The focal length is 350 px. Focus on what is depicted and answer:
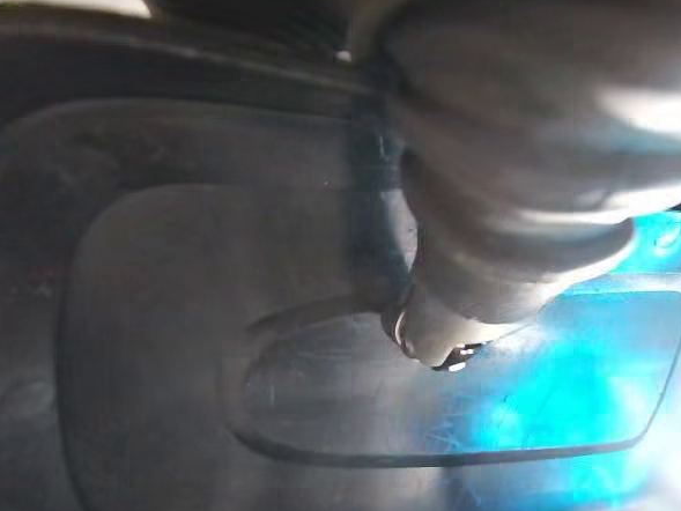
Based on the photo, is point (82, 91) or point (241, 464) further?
point (241, 464)

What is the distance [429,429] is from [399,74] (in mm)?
111

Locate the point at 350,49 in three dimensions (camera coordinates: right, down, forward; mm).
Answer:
(2, -35, 60)

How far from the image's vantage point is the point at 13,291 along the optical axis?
8.5 cm

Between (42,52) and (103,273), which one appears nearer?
(42,52)

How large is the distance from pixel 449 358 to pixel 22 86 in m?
0.107

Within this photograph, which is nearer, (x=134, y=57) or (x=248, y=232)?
(x=134, y=57)

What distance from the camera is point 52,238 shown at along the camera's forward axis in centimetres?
8.7

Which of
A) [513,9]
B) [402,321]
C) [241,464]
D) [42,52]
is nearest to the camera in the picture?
[513,9]

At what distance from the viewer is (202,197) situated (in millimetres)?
92

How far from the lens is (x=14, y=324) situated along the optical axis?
0.283ft

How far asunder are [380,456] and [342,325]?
5.0 cm

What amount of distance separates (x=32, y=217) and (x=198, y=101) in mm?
46

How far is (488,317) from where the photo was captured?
70 millimetres

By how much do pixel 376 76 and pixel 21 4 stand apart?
6.1cm

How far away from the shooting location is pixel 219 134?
81 mm

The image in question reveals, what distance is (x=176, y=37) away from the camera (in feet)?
0.210

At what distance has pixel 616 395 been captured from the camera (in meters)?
0.123

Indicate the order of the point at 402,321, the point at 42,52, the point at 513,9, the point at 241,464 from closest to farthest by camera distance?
the point at 513,9, the point at 42,52, the point at 402,321, the point at 241,464

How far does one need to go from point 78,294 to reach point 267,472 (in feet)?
0.246

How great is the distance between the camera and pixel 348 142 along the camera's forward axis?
83 millimetres

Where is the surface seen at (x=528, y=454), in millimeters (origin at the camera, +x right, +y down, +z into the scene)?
(70, 75, 126)

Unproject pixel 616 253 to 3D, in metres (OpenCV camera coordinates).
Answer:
(0.045, 0.000, 0.055)
